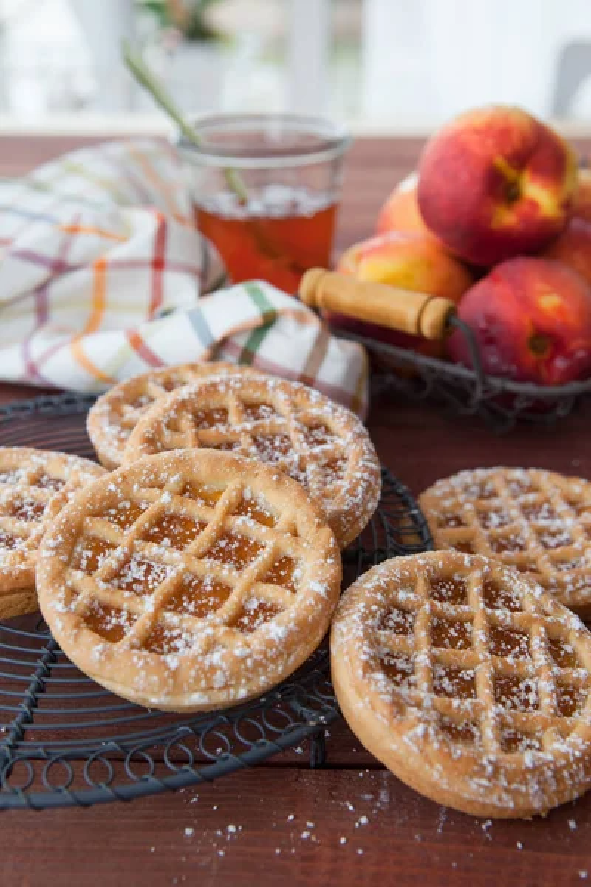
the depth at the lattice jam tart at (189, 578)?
46.4cm

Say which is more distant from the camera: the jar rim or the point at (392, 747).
The jar rim

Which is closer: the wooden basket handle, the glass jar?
The wooden basket handle

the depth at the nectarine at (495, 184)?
58.4cm

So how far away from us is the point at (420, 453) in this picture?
59.2cm

